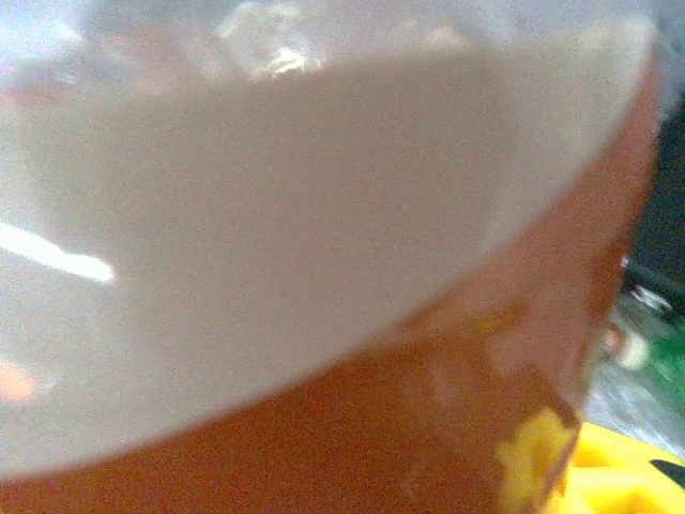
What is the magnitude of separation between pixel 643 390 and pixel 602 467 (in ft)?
1.293

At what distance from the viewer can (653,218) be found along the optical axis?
35.2cm

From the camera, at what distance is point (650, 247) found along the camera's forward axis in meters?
0.345

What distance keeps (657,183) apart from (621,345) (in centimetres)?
14.7

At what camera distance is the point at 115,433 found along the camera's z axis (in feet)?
0.371

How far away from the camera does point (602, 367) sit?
1.240ft

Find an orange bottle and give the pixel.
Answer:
(353, 407)

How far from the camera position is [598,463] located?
0.062m

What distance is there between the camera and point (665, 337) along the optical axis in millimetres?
361

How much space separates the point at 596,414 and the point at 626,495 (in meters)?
0.379

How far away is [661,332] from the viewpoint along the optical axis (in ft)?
1.193

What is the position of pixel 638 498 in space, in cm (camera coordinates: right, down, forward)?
(3.8, 3.1, 5.4)

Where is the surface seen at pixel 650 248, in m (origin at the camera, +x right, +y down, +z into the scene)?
(0.255, -0.007, 0.345)

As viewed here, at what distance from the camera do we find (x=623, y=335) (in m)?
0.380

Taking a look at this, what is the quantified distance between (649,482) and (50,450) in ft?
0.443
